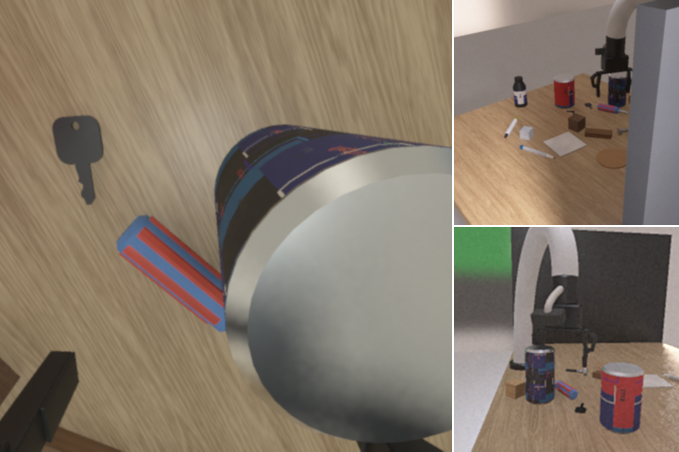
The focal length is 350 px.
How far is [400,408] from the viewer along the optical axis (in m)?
0.075

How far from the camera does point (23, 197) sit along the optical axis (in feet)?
0.585

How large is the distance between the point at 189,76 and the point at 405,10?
10.0 cm

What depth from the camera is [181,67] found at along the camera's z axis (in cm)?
16.4

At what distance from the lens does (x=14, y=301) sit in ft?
0.646

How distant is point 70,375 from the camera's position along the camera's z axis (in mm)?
121

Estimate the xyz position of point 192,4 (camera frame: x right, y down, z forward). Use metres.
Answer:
(-0.015, -0.099, 0.156)

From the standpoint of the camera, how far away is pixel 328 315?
0.221 feet

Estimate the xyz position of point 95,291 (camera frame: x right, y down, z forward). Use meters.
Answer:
(-0.076, 0.038, 0.198)

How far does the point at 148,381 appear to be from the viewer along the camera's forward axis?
219mm

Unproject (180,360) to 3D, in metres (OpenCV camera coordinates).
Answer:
(-0.029, 0.084, 0.215)

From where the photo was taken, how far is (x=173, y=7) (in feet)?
0.512

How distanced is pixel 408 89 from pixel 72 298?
0.683 ft

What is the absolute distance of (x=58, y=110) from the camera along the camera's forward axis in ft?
0.545

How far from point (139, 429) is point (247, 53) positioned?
238mm

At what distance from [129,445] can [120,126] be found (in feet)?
0.695
